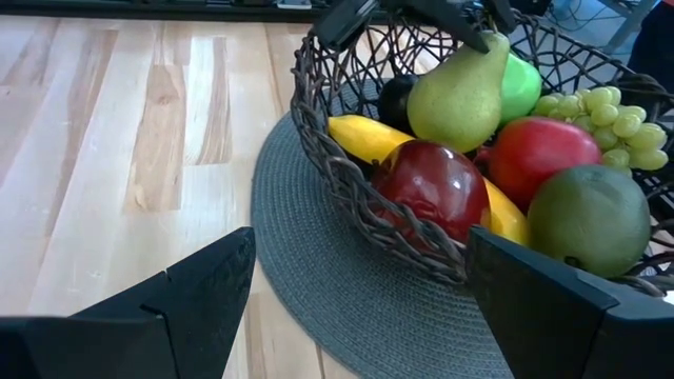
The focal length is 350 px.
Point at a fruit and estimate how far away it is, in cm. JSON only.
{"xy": [588, 215], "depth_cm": 19.2}
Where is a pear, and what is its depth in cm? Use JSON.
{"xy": [455, 95], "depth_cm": 25.7}
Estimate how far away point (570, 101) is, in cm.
29.4
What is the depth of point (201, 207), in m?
0.281
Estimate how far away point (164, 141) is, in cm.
32.3
